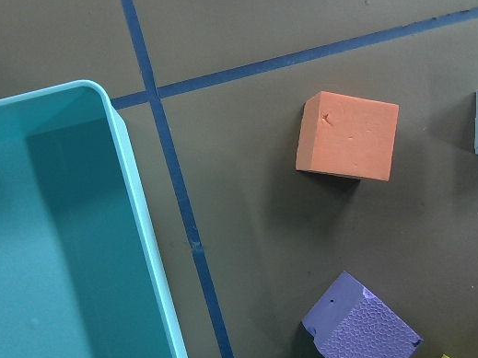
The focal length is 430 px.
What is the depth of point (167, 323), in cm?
26.8
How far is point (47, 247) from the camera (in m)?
0.351
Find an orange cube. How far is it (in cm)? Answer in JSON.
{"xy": [348, 131], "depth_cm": 32.7}
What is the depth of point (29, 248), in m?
0.349
